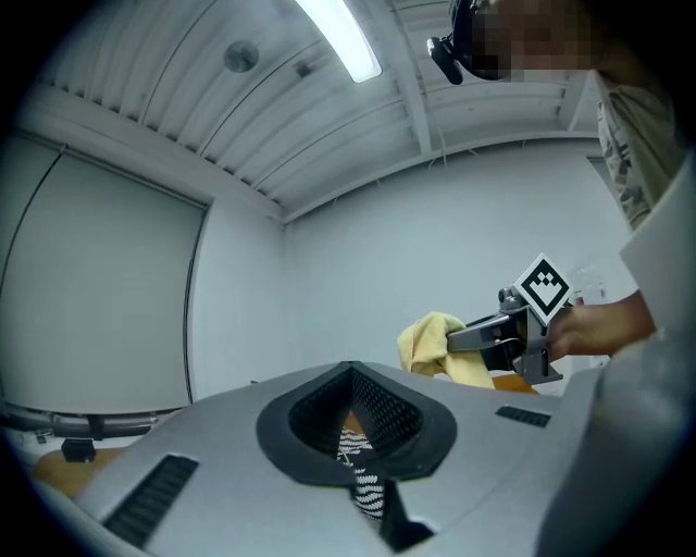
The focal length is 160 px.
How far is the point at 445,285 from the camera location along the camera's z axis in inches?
48.57

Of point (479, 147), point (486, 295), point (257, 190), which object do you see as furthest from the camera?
point (257, 190)

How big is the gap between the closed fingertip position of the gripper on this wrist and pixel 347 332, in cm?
151.8

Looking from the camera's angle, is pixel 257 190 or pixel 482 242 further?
pixel 257 190

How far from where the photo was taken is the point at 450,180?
1.338 metres

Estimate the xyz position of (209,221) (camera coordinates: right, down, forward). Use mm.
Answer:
(-1381, -559, 1307)

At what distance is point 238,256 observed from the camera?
154.5cm

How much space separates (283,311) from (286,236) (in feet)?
3.442

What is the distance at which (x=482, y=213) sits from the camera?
116.8 cm

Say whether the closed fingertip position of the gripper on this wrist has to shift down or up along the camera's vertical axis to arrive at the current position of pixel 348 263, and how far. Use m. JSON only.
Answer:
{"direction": "up", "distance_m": 0.193}

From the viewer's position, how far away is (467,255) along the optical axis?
3.904 feet

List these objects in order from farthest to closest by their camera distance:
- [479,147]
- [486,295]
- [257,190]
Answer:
[257,190], [479,147], [486,295]

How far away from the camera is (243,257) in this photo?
159.1 centimetres

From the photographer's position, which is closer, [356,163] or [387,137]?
[387,137]

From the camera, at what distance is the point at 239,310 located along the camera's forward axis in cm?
141.8

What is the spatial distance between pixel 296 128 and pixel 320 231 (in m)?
1.148

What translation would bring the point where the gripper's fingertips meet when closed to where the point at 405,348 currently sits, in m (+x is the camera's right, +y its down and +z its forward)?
(0.078, 0.054, 0.116)

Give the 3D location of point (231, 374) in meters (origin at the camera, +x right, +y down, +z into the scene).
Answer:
(-1.033, 0.868, 1.147)

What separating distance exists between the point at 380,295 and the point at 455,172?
147.7 cm

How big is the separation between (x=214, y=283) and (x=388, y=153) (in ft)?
7.109

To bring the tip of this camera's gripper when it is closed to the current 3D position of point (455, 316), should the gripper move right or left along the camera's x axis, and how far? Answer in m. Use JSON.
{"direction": "right", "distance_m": 0.847}

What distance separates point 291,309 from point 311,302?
29.7 centimetres

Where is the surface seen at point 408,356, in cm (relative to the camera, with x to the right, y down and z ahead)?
(8.8, 11.5, 21.7)

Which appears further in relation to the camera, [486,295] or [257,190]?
[257,190]

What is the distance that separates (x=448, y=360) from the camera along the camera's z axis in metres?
0.190

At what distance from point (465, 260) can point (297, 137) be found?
1.890 metres

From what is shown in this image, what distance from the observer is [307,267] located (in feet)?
6.408
